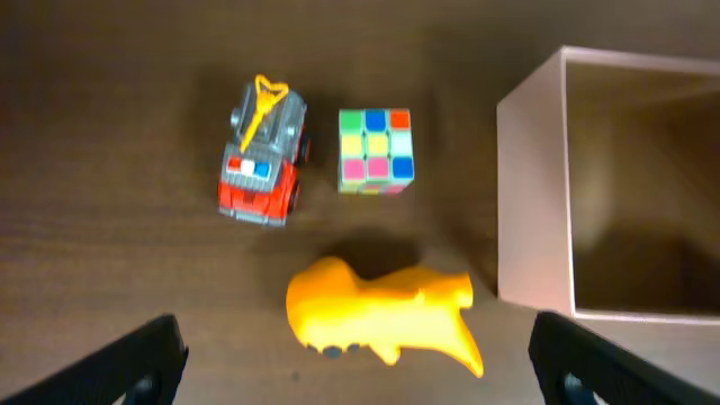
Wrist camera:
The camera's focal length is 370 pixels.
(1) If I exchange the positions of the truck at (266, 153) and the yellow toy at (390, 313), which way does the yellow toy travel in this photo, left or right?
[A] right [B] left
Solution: [B] left
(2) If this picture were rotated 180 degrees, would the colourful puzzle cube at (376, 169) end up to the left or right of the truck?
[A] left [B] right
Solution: [A] left
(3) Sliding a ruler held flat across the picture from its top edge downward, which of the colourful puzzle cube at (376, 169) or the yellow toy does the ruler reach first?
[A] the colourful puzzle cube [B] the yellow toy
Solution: [A] the colourful puzzle cube
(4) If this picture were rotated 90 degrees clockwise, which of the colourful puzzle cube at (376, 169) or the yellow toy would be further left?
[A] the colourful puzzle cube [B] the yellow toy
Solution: [B] the yellow toy
